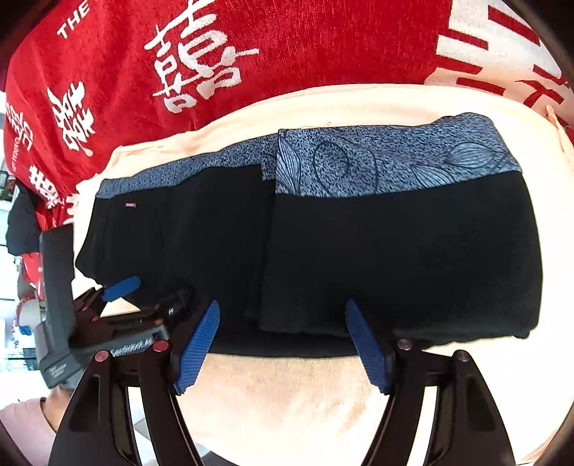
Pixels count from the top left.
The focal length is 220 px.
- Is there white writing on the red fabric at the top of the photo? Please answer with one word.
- Yes
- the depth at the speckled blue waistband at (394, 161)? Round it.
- 12 centimeters.
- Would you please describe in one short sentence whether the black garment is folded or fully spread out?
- The black garment is partly folded, with one section lying over the rest.
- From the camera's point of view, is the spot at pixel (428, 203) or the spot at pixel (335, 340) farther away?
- The spot at pixel (335, 340).
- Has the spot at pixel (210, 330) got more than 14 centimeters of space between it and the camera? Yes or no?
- No.
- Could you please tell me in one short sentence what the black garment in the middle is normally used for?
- It is normally worn as clothing.
